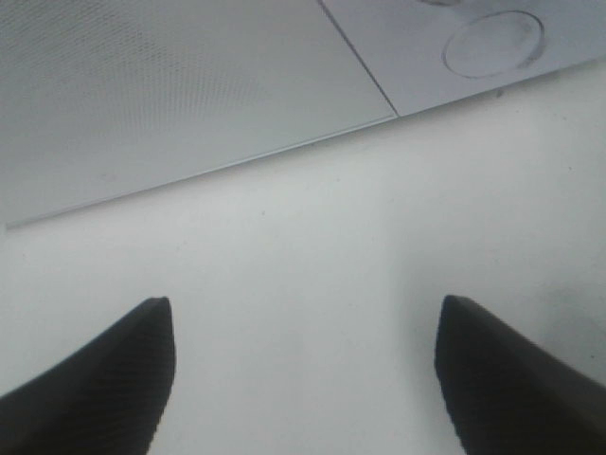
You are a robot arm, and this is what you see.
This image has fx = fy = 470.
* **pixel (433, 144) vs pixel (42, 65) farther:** Pixel (433, 144)
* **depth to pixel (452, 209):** 22 cm
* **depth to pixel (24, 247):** 37 cm
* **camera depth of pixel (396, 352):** 21 cm
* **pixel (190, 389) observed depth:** 25 cm
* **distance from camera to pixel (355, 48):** 18 cm
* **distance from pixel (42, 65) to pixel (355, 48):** 12 cm
